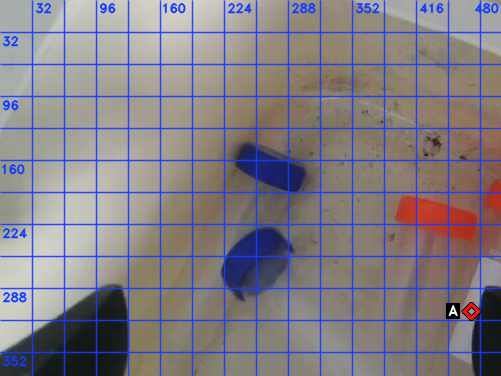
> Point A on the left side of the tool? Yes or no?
no
